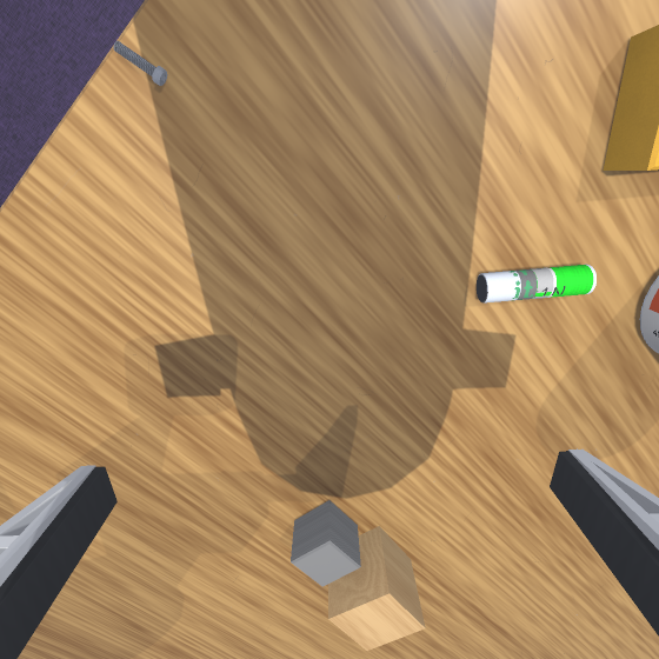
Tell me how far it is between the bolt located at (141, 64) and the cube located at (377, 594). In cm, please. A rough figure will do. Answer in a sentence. A straight line from the bolt located at (141, 64) to the cube located at (377, 594) would be 29 centimeters long.
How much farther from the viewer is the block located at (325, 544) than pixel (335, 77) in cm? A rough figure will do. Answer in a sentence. Along the optical axis, the block located at (325, 544) is offset behind pixel (335, 77) by 7 centimeters.
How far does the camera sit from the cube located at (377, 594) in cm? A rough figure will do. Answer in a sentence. The camera sees the cube located at (377, 594) at a depth of 21 centimeters.
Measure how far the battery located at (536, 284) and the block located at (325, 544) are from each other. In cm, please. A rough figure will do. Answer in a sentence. The distance separating the battery located at (536, 284) and the block located at (325, 544) is roughly 18 centimeters.
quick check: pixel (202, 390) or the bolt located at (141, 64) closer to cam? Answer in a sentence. In this photo, of pixel (202, 390) and the bolt located at (141, 64), the one closer to the camera is the bolt located at (141, 64).
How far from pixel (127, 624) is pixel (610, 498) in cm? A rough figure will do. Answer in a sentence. The distance separating pixel (610, 498) and pixel (127, 624) is roughly 38 centimeters.
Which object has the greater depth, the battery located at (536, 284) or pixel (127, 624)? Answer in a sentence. In terms of distance to the camera, between the battery located at (536, 284) and pixel (127, 624) the larger belongs to pixel (127, 624).
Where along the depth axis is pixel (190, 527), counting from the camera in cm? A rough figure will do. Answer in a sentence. From the lens, pixel (190, 527) is about 25 centimeters away.
